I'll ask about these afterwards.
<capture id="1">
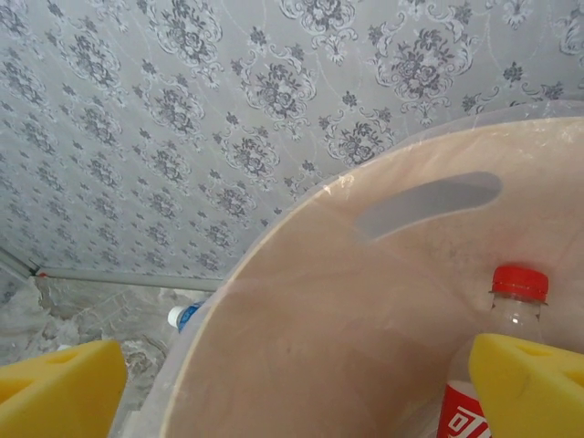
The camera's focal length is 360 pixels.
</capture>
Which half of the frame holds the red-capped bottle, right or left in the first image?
Right
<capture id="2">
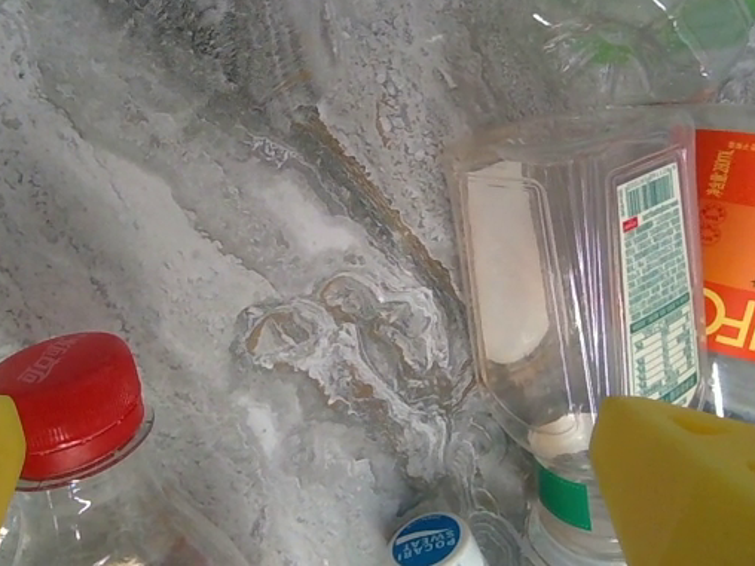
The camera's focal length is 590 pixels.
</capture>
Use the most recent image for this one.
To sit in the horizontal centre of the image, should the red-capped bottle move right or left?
Right
